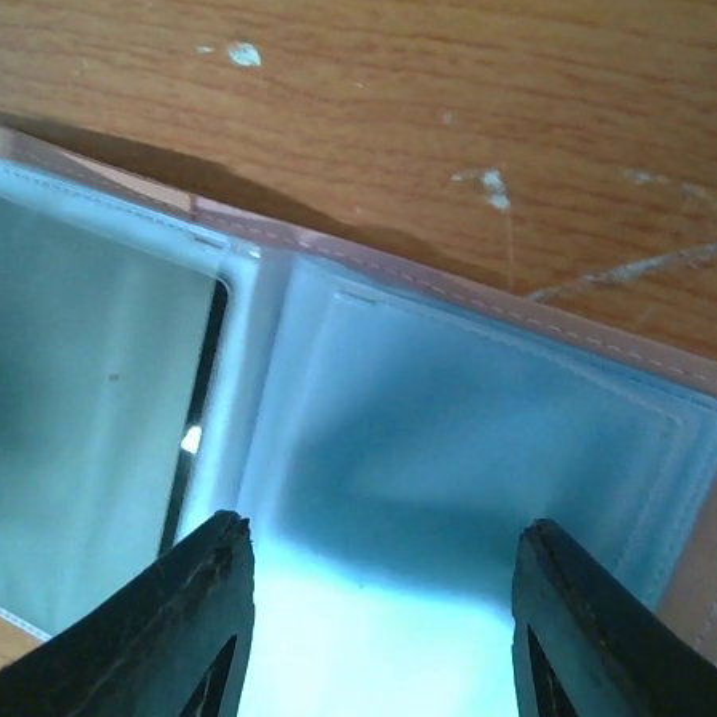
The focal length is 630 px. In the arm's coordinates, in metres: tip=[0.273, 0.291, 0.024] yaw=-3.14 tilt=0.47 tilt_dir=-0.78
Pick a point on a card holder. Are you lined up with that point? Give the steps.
Card holder: at (170, 356)
Where the gripper would land: (408, 520)
Error right in the image: about -0.042 m
Error up in the image: about 0.027 m
Image right, in the arm's axes = (cos(yaw), sin(yaw)) = (cos(-3.14), sin(-3.14)) = (-1.000, -0.002)
Image up, in the arm's axes = (-sin(yaw), cos(yaw)) = (0.002, -1.000)
Move = error right * image right + error up * image up = -0.042 * (-1.000, -0.002) + 0.027 * (0.002, -1.000) = (0.042, -0.027) m
Goal = tip + move = (0.273, 0.291) + (0.042, -0.027) = (0.315, 0.264) m
Distance to move = sqrt(0.042^2 + (-0.027)^2) = 0.050 m
Lined up (within 0.02 m)? 0.050 >= 0.02, so no
